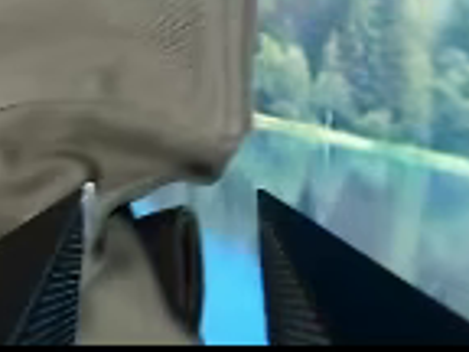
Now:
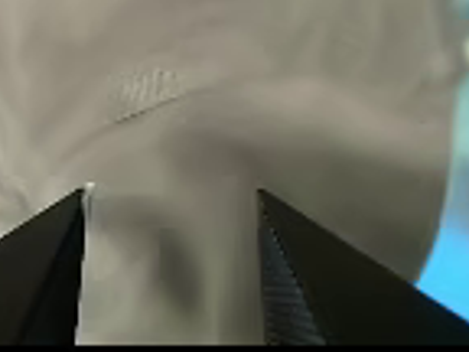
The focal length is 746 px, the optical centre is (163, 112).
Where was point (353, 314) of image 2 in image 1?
on the gripper
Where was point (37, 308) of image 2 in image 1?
on the gripper
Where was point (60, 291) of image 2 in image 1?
on the gripper
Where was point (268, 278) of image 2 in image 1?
on the gripper
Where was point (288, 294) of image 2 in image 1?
on the gripper
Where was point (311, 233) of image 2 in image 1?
on the gripper
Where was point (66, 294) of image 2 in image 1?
on the gripper
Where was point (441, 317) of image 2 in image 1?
on the gripper
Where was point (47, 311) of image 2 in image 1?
on the gripper
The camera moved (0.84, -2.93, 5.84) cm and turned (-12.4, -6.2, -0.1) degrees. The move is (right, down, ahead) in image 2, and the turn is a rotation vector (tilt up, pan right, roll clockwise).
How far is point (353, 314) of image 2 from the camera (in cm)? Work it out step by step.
Same point in image 1: it moves with the camera, so can't triangulate
Depth by eye: about 13.0 cm
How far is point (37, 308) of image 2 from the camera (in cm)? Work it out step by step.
Same point in image 1: it moves with the camera, so can't triangulate
Depth by eye: about 14.9 cm
